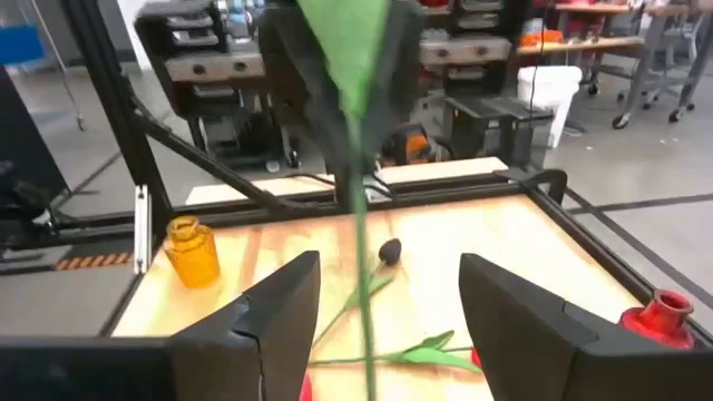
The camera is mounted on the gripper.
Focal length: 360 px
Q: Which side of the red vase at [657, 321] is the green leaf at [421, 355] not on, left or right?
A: right
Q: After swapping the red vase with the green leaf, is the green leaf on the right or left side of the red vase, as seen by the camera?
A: right
